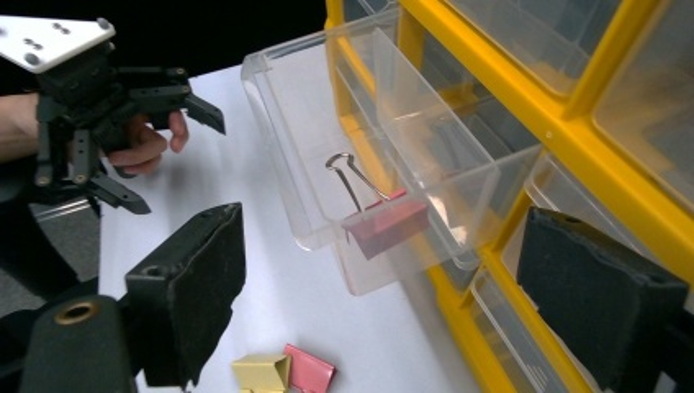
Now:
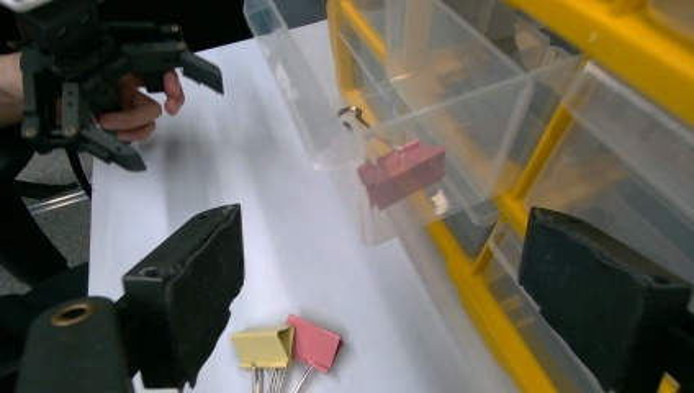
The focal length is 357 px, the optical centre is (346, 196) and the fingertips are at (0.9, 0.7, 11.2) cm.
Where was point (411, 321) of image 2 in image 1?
[402, 350]
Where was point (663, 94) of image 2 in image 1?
[605, 195]
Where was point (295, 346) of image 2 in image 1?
[291, 375]
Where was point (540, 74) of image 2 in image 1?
[505, 162]
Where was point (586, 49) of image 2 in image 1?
[544, 142]
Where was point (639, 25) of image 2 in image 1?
[585, 130]
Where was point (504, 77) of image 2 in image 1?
[476, 165]
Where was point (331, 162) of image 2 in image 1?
[314, 246]
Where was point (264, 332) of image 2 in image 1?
[262, 362]
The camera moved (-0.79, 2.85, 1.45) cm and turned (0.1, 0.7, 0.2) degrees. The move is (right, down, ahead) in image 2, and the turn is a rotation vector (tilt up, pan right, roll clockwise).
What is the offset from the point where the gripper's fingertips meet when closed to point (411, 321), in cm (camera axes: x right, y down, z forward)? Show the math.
Same point in image 1: (402, 350)
Lens distortion: small
Corrected for the turn = (402, 350) rotated by (-0.1, -0.7, -0.2) degrees = (398, 350)
Parallax in y = 350 − 321 = 29 px
Pixels from centre = 350 − 196 = 154 px
Depth = (focal length × move down − pixels from centre × move ahead) / parallax = (357 × 2.85 − 154 × 1.45) / 29 = (1017.45 − 223.3) / 29 = 794.15 / 29 = 27.4 cm
Right of the camera = (x − centre x) × depth / focal length = (411 − 346) × 27.4 / 357 = 5.0 cm
Down from the camera = (y − centre y) × depth / focal length = (321 − 196) × 27.4 / 357 = 9.6 cm
Offset = (right, down, depth) − fingertips = (5.0, 9.6, 27.4) − (0.9, 0.7, 11.2) = (4.1, 8.9, 16.2) cm
Between the fingers? no
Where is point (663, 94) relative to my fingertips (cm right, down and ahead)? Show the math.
Same point in image 1: (605, 195)
Lens distortion: small
Corrected for the turn = (605, 195) rotated by (-0.1, -0.7, -0.2) degrees = (598, 195)
Parallax in y = 195 − 94 = 101 px
Pixels from centre = 195 − 196 = -1 px
Depth = (focal length × move down − pixels from centre × move ahead) / parallax = (357 × 2.85 − (-1) × 1.45) / 101 = (1017.45 − (-1.45)) / 101 = 1018.9 / 101 = 10.1 cm
Right of the camera = (x − centre x) × depth / focal length = (663 − 346) × 10.1 / 357 = 9.0 cm
Down from the camera = (y − centre y) × depth / focal length = (94 − 196) × 10.1 / 357 = -2.9 cm
Offset = (right, down, depth) − fingertips = (9.0, -2.9, 10.1) − (0.9, 0.7, 11.2) = (8.1, -3.6, -1.1) cm
Between the fingers? no
